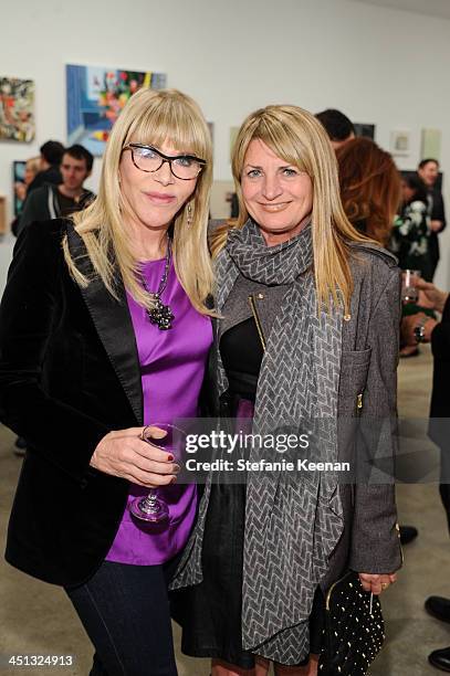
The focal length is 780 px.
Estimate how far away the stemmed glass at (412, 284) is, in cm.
311.9
